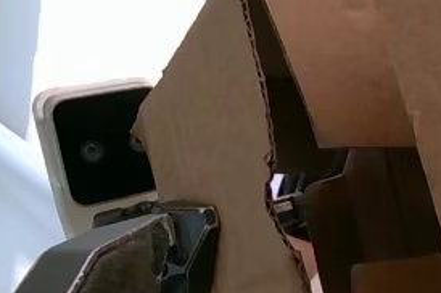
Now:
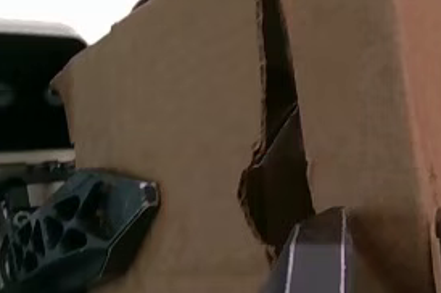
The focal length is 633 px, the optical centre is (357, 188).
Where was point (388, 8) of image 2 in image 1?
moved
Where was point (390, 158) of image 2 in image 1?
moved
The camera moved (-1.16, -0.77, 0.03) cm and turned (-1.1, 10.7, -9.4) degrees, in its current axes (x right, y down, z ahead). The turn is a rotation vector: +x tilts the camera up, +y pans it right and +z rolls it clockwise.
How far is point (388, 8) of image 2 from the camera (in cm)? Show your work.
Match in image 1: it moved, so can't triangulate
Estimated depth ~ 9.6 cm
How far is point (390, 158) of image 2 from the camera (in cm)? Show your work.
Match in image 1: it moved, so can't triangulate
Estimated depth ~ 9.7 cm
